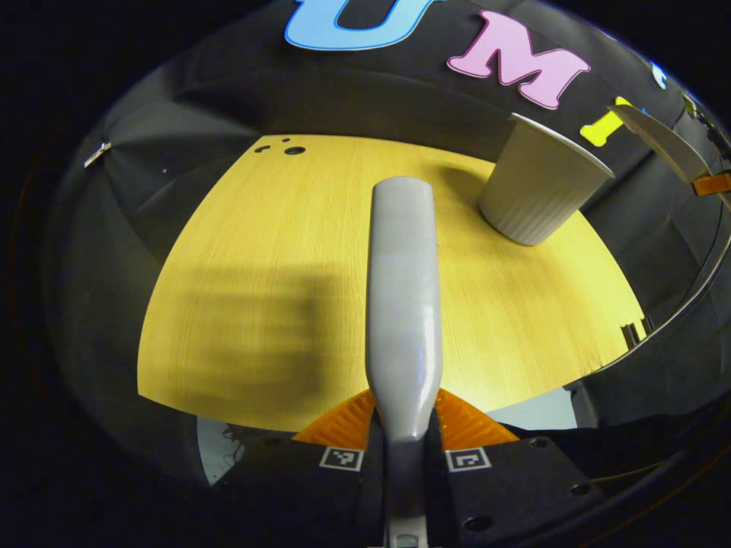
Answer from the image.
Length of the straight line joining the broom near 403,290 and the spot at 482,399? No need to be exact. Approximately 23 cm.
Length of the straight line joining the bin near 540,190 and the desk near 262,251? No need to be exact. Approximately 44 cm.
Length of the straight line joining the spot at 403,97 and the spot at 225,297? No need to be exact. Approximately 62 cm.
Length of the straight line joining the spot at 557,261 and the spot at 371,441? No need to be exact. Approximately 52 cm.
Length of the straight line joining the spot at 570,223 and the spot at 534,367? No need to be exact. Approximately 56 cm.
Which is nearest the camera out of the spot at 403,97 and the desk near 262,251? The desk near 262,251, I think.
